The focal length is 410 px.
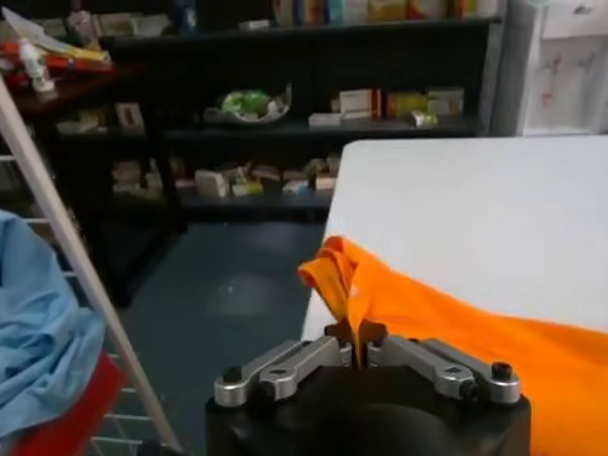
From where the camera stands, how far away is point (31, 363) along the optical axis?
0.323 metres

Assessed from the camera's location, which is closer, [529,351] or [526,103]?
[529,351]

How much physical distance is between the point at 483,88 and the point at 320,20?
72.4 cm

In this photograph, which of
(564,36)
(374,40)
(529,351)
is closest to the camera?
(529,351)

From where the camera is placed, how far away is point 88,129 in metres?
1.971

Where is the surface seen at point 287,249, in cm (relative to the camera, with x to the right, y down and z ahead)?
(-6.5, 9.2, 175.0)

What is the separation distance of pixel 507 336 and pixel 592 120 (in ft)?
4.945

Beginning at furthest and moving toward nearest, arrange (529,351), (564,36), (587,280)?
(564,36) → (587,280) → (529,351)

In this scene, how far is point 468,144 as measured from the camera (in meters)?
0.585

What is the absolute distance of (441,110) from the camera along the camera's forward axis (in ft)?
5.473

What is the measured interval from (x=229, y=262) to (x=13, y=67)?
0.952 m

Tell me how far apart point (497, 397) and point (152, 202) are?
2.011m

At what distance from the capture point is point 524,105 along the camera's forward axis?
1.383 m

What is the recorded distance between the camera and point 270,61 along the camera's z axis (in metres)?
1.782

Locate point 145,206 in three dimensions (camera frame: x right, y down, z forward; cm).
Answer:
(-74.2, -10.1, 197.3)

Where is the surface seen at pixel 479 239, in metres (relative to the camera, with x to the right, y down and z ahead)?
(0.174, 0.012, 0.392)

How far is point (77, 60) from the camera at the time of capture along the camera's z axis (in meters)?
1.388

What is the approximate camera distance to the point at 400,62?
1682 mm

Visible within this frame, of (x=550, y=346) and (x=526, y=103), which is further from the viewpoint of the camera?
(x=526, y=103)

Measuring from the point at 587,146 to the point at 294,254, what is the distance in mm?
1272

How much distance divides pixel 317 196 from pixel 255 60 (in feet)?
2.118

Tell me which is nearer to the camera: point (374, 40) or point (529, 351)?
point (529, 351)

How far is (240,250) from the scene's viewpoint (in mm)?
1783
